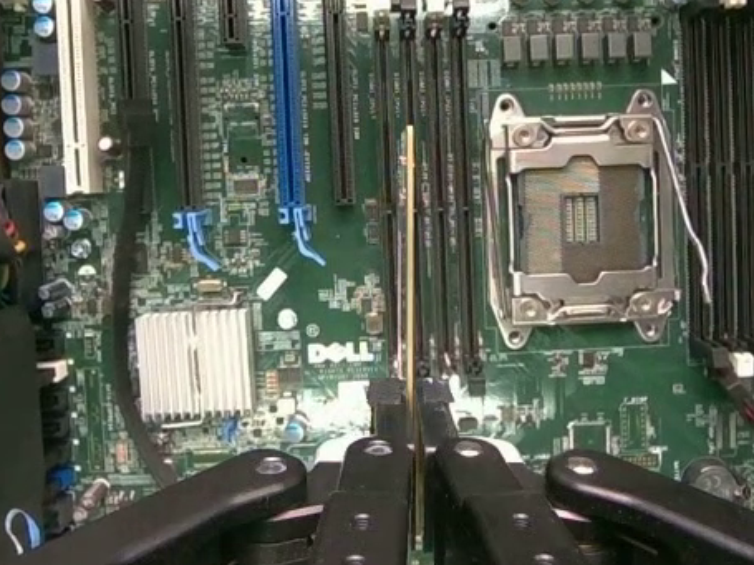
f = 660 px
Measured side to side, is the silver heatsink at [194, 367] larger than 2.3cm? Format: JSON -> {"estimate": true}
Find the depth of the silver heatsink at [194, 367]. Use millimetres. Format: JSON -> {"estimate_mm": 261}
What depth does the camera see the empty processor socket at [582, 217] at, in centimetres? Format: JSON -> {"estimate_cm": 26.5}
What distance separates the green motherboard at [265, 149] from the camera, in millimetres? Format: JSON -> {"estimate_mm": 265}
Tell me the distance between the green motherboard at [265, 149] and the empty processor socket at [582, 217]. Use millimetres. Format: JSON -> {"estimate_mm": 131}
